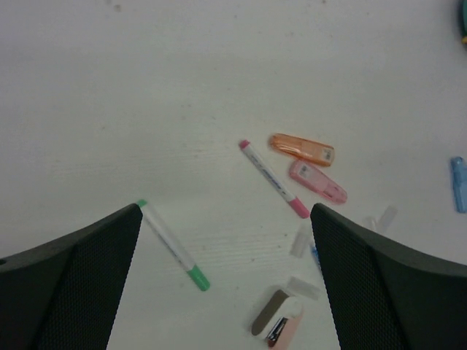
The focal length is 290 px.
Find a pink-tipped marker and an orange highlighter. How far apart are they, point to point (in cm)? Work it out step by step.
Pink-tipped marker: pixel (273, 179), depth ≈ 34.0 cm
Orange highlighter: pixel (303, 149), depth ≈ 34.6 cm
Offset in the image plane ≈ 5.1 cm
Depth offset = 34.6 − 34.0 = 0.6 cm
Straight-line distance = √(offset in the image plane² + depth offset²) = √(5.1² + 0.6²) = 5.1 cm
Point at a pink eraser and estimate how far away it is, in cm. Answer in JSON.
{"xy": [281, 332], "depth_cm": 31.8}
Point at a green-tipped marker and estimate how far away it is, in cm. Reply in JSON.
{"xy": [174, 246], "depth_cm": 30.5}
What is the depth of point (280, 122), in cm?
35.2
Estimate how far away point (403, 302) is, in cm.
6.9
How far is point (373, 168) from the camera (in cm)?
38.8
